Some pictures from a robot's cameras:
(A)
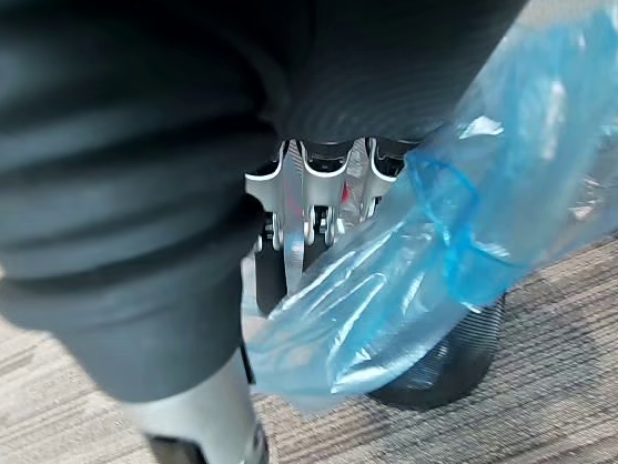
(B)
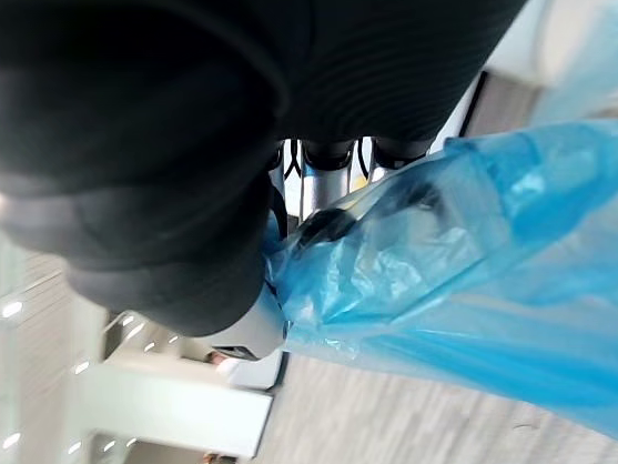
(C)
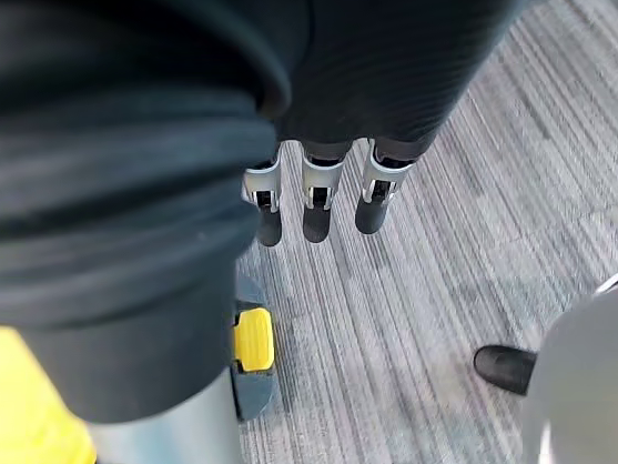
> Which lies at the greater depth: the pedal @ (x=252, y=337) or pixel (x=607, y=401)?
the pedal @ (x=252, y=337)
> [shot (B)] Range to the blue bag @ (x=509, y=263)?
10.5 centimetres
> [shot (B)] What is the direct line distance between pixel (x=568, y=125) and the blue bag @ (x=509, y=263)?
6.9 centimetres
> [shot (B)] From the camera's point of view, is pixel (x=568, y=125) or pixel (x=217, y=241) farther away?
pixel (x=568, y=125)
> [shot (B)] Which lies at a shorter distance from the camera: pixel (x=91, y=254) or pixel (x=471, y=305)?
pixel (x=91, y=254)
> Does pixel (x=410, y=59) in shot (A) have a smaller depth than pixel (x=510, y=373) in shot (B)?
yep
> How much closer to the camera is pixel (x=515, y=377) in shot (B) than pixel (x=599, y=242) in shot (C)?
41.8 centimetres
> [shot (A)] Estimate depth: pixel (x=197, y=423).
9.4 centimetres
